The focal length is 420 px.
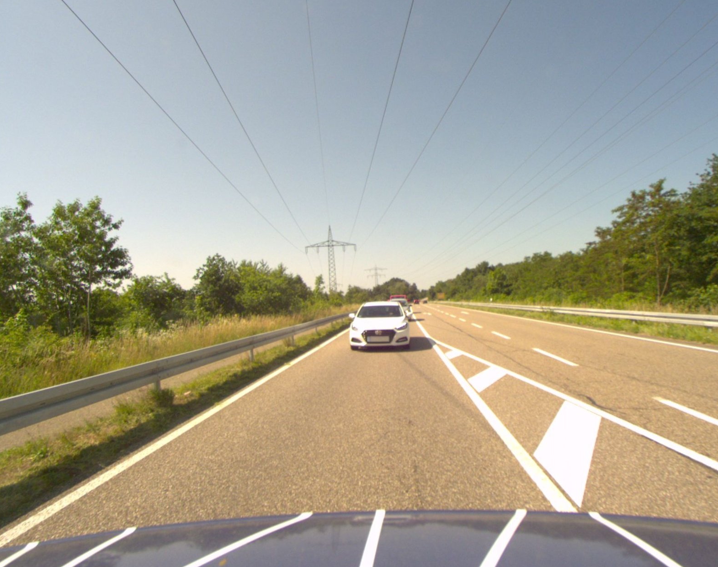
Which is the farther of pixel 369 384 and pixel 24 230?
pixel 24 230

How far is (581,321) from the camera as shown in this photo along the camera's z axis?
746 inches

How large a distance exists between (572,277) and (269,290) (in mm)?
34107

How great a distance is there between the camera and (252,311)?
92.6 ft

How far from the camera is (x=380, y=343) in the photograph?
12552mm

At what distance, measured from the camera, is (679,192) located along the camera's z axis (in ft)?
86.3

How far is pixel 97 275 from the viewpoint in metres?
21.5

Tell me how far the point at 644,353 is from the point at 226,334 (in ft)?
46.6

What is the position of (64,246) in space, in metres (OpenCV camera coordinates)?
(-14.03, -1.73, 20.96)

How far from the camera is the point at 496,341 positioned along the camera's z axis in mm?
14860

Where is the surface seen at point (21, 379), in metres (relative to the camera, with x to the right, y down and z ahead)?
(-6.76, 1.98, 8.73)

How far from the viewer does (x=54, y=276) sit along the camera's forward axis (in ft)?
73.5

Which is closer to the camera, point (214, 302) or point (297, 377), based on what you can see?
point (297, 377)

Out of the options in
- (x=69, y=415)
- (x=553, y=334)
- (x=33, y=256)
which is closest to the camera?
(x=69, y=415)

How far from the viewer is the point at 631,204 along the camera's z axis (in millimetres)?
27643

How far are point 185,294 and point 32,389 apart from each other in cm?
1750

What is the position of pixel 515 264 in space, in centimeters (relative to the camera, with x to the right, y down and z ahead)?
(2609, -301, 6723)

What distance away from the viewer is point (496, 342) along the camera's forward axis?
47.3 ft

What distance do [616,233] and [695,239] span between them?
7757mm

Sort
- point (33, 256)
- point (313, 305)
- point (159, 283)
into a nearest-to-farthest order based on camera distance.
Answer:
point (33, 256) < point (159, 283) < point (313, 305)

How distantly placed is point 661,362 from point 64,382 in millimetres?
12977

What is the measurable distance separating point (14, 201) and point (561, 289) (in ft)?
139

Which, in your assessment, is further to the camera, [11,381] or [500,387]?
[11,381]
